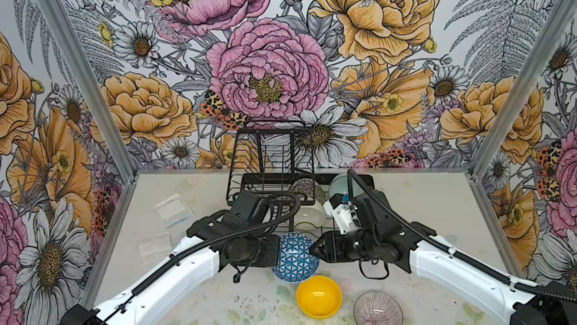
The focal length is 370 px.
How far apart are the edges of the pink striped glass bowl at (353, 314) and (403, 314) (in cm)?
11.9
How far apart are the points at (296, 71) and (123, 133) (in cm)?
58.2
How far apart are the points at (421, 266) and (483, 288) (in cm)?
10.7
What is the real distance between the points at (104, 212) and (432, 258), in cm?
97.2
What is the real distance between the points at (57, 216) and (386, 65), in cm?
93.2
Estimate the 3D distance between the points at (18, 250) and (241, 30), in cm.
71.4
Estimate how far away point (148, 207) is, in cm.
112.9
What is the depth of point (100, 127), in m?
1.087
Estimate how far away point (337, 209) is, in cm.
79.0
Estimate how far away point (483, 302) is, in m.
0.511
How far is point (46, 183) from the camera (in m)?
0.853
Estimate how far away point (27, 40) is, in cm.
79.2
